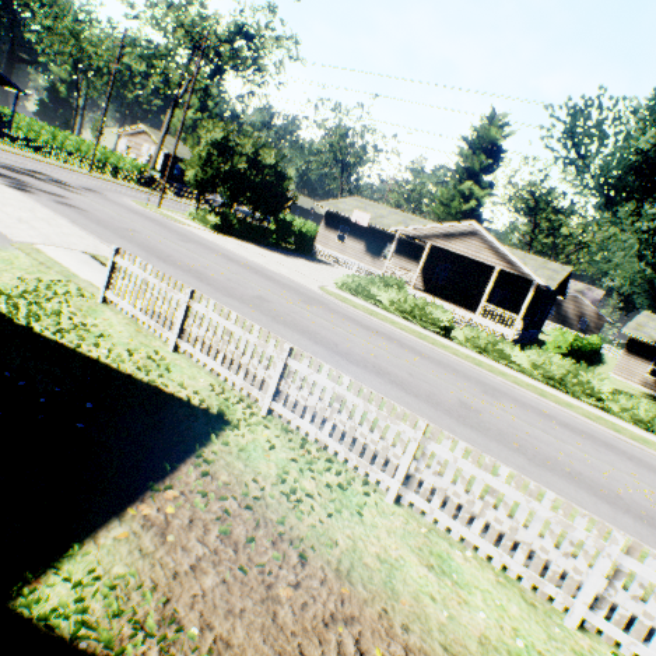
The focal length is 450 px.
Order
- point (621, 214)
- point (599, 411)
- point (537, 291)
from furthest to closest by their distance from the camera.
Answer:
point (537, 291)
point (621, 214)
point (599, 411)

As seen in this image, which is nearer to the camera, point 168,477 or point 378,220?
point 168,477

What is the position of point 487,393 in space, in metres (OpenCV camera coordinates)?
(5.29, 2.16, 14.62)

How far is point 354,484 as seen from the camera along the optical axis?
6526mm

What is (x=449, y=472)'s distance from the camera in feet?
19.7

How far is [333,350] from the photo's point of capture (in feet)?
42.7

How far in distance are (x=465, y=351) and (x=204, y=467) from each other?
54.6 feet

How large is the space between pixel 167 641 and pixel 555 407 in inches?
633

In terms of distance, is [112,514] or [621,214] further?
[621,214]

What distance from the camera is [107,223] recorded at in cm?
1947

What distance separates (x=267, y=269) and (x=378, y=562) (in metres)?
19.3

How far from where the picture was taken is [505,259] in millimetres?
28266

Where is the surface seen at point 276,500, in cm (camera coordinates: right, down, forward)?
(-62, 211, 558)

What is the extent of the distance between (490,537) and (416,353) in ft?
36.7

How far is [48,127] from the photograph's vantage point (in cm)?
5270

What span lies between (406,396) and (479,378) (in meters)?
6.31

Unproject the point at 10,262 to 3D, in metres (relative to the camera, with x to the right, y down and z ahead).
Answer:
(-7.20, -1.50, 10.43)

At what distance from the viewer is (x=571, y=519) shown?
766 centimetres

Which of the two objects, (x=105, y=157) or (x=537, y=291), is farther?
(x=105, y=157)

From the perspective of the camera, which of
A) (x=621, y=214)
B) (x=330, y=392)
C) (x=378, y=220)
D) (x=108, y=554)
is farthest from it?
(x=378, y=220)

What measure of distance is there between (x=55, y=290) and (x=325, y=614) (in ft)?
28.0

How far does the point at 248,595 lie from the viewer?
4139mm

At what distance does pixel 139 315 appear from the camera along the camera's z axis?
30.7ft
